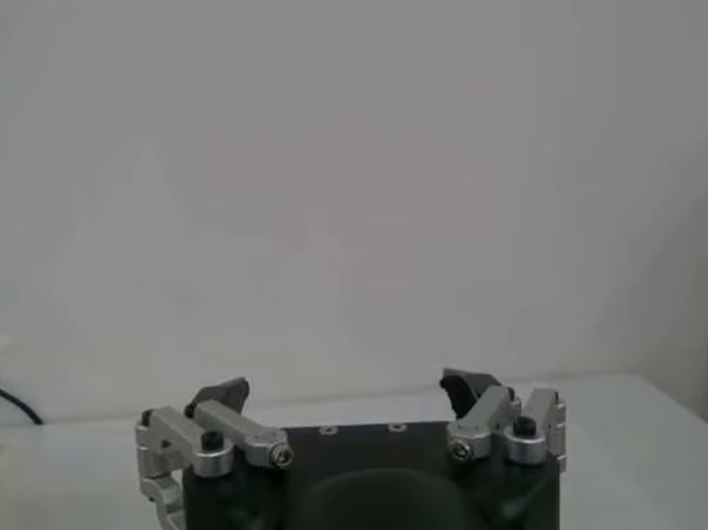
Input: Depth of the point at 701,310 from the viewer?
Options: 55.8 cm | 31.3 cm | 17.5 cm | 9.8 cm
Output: 55.8 cm
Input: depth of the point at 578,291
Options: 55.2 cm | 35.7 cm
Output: 55.2 cm
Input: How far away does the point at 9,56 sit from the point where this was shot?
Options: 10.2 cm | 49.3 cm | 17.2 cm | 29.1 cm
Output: 49.3 cm
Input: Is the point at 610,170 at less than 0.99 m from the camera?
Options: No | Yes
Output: Yes
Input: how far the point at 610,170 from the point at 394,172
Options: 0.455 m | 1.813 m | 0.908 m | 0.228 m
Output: 0.228 m
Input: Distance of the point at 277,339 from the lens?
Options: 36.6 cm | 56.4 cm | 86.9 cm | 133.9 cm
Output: 56.4 cm
